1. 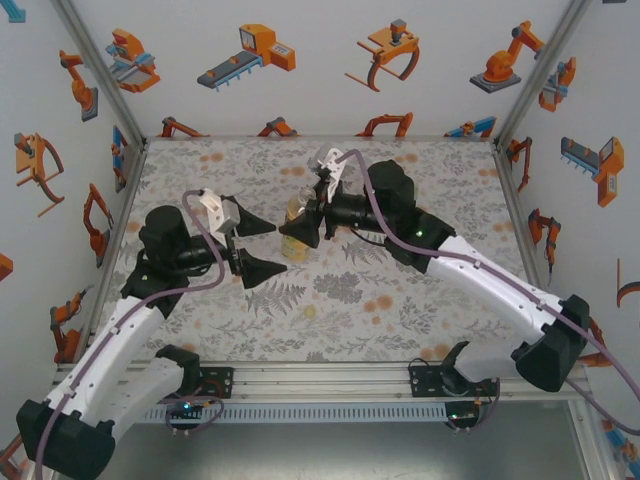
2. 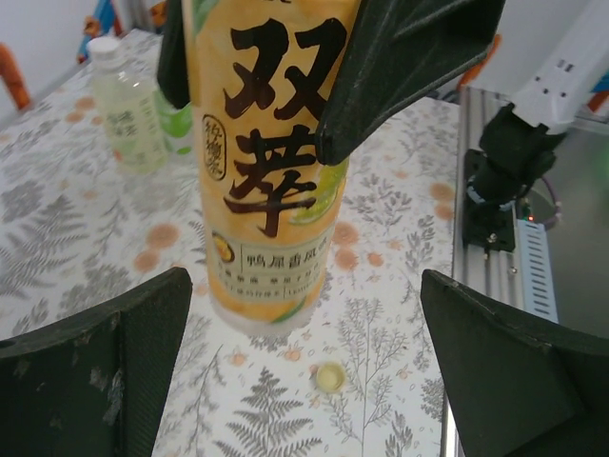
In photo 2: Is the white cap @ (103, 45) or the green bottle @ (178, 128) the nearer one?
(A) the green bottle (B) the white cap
B
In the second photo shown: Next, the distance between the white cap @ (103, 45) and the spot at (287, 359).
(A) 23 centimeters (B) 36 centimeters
B
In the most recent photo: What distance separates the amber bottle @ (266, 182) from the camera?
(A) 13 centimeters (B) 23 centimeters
A
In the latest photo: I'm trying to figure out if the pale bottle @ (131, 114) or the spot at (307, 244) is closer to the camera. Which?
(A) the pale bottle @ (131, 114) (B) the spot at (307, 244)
B
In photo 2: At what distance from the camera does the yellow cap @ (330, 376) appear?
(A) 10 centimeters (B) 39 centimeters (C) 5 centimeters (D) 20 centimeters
B
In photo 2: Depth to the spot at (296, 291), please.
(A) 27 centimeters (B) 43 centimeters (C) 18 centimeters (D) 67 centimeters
C
